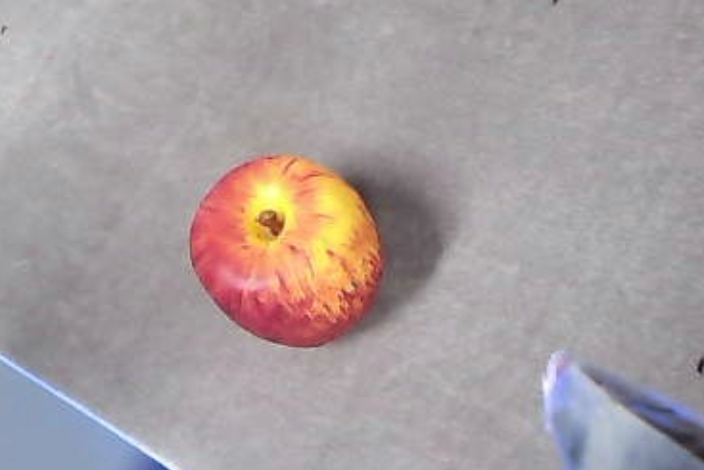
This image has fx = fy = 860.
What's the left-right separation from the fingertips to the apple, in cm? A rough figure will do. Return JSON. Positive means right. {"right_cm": 1}
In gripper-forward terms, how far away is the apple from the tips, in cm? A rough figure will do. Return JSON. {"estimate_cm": 17}
